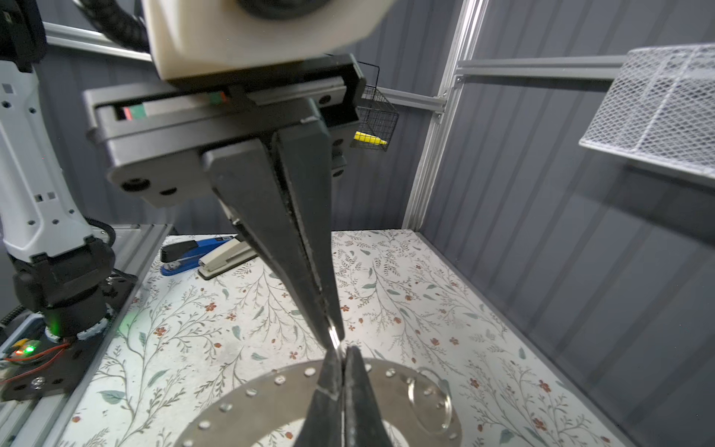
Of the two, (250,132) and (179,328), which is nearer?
(250,132)

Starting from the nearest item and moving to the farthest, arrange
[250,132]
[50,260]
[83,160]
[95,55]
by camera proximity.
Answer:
[250,132], [50,260], [95,55], [83,160]

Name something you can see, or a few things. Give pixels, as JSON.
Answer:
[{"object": "flat perforated metal ring", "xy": [248, 402]}]

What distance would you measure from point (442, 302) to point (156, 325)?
545 mm

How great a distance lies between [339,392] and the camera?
7.0 centimetres

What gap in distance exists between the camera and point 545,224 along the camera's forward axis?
50.0 centimetres

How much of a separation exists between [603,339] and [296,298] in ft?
1.89

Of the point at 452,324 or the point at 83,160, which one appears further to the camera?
the point at 83,160

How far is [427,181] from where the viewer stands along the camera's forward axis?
81.6 centimetres

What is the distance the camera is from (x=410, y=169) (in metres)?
0.81

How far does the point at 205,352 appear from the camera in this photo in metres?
0.38

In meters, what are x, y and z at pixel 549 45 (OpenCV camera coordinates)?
(0.400, -0.314, 0.488)

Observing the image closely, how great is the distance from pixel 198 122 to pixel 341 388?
0.09m

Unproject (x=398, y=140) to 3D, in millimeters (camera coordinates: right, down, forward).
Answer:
(161, -215, 749)

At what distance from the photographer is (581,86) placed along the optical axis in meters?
0.44

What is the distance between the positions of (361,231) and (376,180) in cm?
15.6

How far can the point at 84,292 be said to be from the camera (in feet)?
1.15

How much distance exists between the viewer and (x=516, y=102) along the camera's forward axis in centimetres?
55.3
